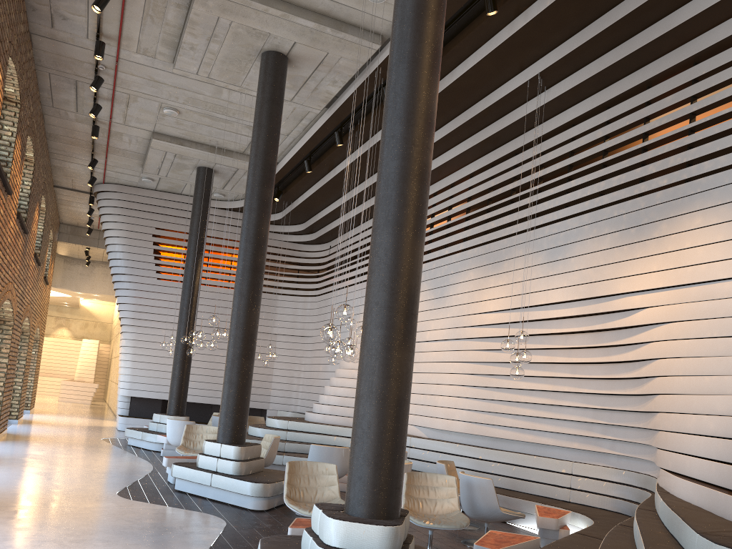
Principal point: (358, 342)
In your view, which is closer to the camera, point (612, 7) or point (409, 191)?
point (409, 191)

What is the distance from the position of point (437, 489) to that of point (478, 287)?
3.89m

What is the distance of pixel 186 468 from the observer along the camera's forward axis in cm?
819

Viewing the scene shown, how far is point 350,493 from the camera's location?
13.6ft

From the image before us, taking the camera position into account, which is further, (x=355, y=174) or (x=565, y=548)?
(x=355, y=174)

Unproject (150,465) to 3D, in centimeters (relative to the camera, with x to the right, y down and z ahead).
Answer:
(-344, 203, 1042)

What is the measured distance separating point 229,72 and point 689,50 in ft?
19.9

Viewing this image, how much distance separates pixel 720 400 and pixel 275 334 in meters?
12.5

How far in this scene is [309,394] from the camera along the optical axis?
15806 mm

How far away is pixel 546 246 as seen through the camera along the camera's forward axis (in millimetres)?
8150

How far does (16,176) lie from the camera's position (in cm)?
963

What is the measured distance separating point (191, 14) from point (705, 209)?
20.9 ft

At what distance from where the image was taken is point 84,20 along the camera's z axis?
27.9ft

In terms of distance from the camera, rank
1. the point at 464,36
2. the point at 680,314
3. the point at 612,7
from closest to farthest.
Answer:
the point at 680,314 → the point at 612,7 → the point at 464,36

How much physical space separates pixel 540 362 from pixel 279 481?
3728mm

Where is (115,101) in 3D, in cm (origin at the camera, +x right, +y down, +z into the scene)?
(-423, -419, 1096)

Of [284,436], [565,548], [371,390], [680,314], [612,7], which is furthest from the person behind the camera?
[284,436]

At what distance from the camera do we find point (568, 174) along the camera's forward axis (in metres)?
7.97

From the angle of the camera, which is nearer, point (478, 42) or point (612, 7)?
point (612, 7)

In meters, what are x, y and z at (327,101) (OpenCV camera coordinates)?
(-0.48, -3.77, 9.85)

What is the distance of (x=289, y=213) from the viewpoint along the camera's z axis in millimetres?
15493

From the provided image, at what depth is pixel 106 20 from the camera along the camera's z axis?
8.44m

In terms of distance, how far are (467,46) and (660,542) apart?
6299 mm
